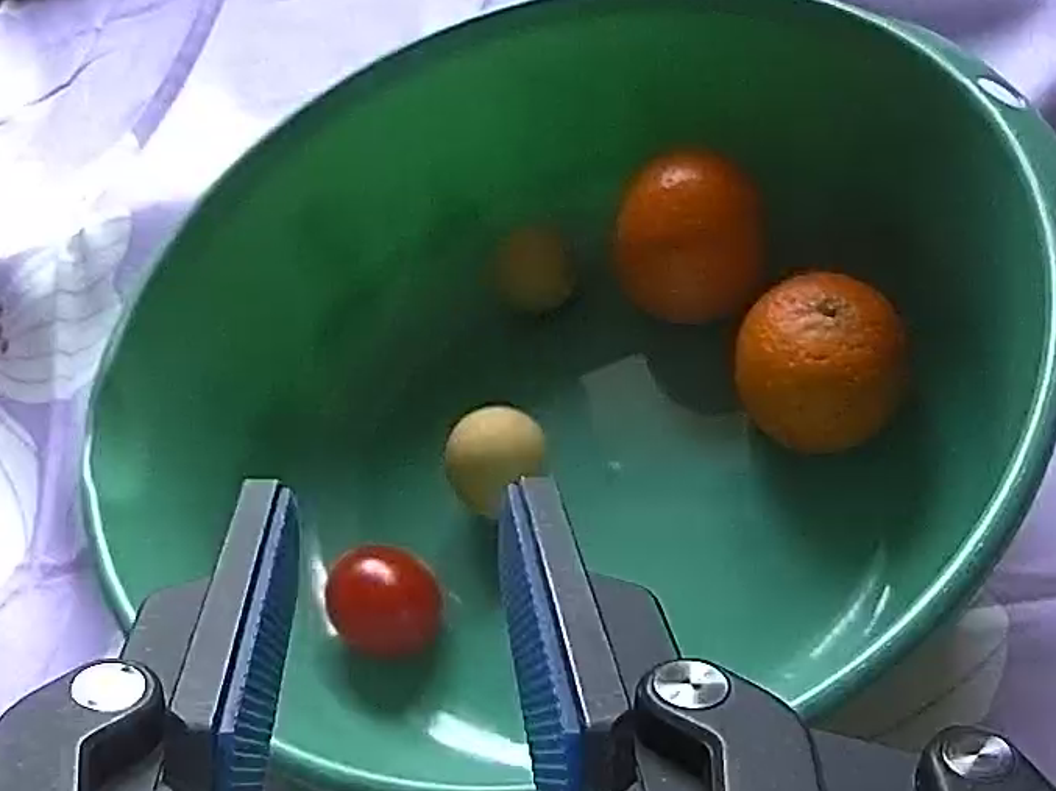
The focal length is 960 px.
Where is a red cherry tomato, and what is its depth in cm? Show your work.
Pixel: (379, 592)
Edges: (325, 601), (442, 601)
Size in pixels = 442 − 325 = 117 px
Real size ≈ 2.7 cm
Depth = focal length × real size ÷ size in pixels = 960 × 2.7 ÷ 117 = 22.2 cm
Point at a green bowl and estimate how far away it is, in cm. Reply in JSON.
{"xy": [311, 339], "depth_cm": 27.2}
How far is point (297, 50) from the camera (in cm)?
43.9
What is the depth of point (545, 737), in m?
0.081
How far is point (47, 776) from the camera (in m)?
0.065
